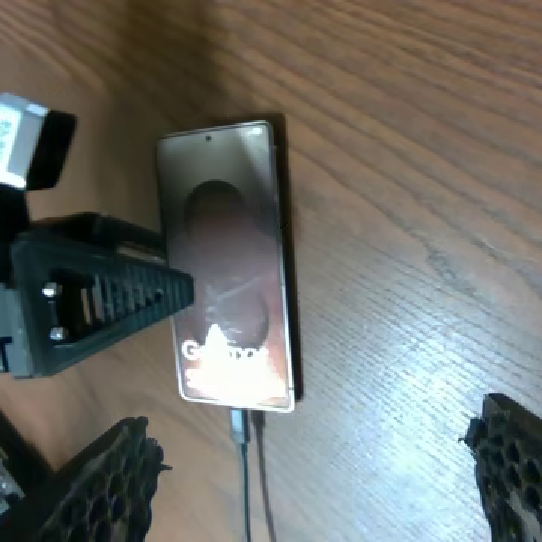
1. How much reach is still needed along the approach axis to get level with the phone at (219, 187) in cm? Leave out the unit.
19.5
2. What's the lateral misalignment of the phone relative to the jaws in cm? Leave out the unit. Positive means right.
-4.5
